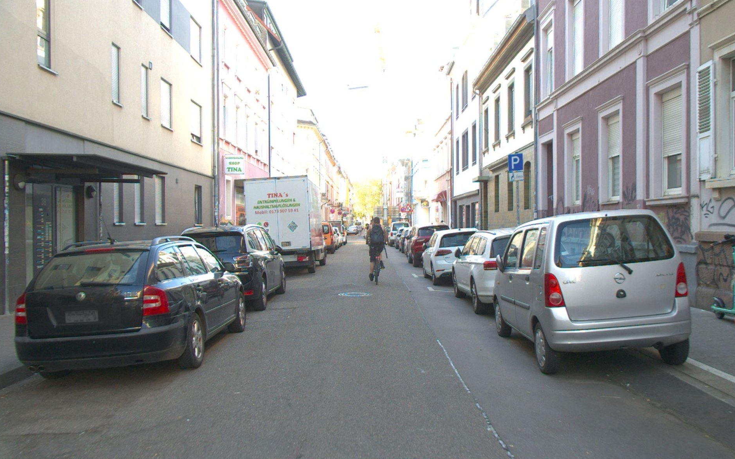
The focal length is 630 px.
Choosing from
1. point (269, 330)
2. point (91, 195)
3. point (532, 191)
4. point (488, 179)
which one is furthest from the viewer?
point (488, 179)

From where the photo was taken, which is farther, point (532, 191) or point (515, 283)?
point (532, 191)

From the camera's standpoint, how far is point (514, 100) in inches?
960

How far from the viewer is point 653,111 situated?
12.5 m

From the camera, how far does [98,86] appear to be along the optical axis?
14630 millimetres

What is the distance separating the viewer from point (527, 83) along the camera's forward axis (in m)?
22.8

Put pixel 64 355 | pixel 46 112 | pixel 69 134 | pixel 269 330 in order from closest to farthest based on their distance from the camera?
1. pixel 64 355
2. pixel 269 330
3. pixel 46 112
4. pixel 69 134

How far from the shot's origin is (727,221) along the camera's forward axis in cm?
991

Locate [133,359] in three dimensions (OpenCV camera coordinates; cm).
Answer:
(-231, 123, 627)

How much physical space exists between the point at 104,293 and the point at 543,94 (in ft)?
56.5

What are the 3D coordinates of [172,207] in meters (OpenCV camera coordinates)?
(-6.14, -0.67, 19.85)

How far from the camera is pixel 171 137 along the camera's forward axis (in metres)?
20.1

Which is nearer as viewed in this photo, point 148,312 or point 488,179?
point 148,312

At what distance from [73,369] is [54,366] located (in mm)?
1023

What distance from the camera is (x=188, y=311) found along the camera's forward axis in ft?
22.7

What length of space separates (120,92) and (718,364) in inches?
571

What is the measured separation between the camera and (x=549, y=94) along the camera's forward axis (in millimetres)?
20552

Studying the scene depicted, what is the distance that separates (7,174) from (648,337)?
10.2m

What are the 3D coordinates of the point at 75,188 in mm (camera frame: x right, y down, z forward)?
(-6295, -848, 13618)

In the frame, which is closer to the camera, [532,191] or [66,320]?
[66,320]

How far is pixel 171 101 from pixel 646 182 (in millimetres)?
14381

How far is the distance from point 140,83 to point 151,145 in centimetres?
171

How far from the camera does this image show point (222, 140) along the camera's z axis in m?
27.1
